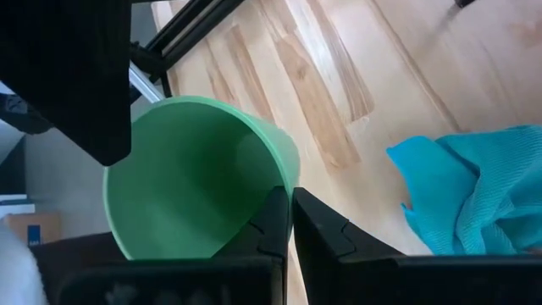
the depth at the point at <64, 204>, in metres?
The point at <64, 204> sits about 2.499 m away.
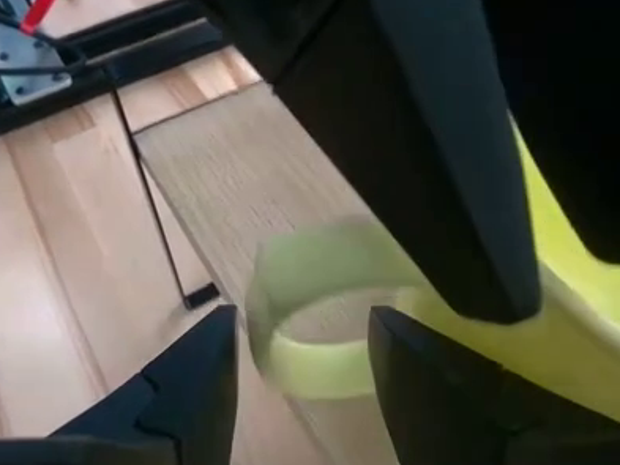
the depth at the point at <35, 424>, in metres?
The point at <35, 424> sits about 0.276 m away.
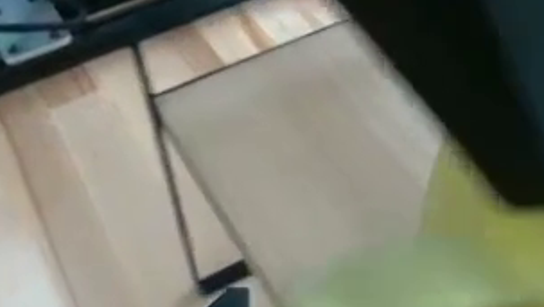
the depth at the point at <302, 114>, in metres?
The point at <302, 114> sits about 0.210 m away.
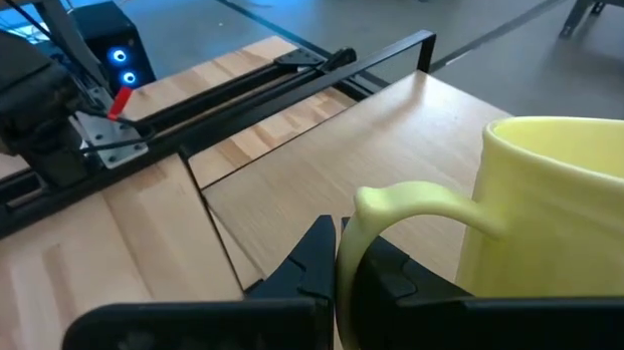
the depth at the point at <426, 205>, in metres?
The point at <426, 205> sits about 0.077 m away.
